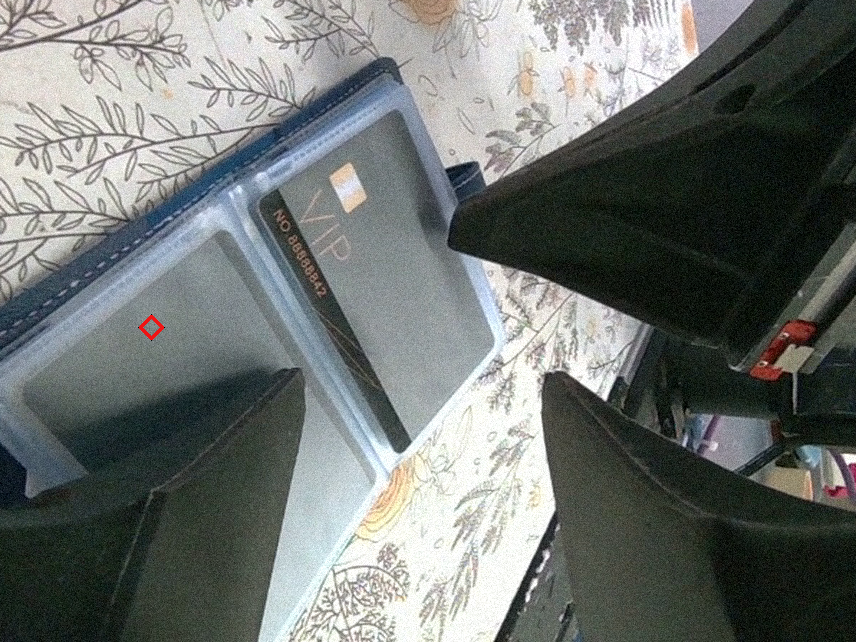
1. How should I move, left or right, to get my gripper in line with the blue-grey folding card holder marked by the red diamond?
Hmm, left.
